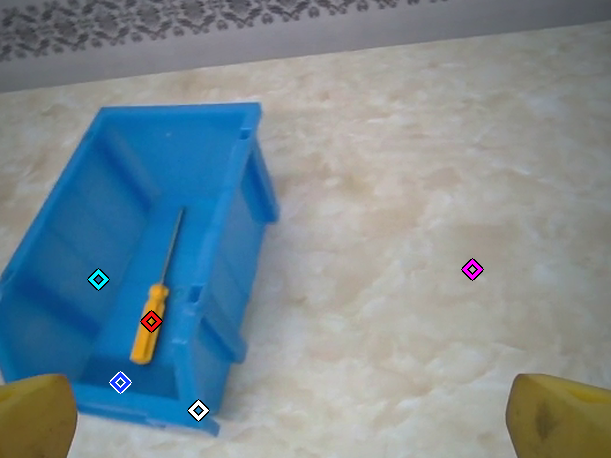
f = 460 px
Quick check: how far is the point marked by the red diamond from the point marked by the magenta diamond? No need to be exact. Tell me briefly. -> Approximately 27 cm.
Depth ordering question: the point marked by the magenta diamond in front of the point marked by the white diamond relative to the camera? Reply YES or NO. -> NO
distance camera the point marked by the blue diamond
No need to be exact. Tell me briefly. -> That's 36 cm.
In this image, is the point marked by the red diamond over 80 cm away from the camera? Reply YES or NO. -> NO
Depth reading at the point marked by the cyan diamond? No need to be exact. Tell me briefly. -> The depth is 39 cm.
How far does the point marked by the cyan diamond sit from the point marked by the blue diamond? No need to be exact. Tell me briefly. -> ~9 cm
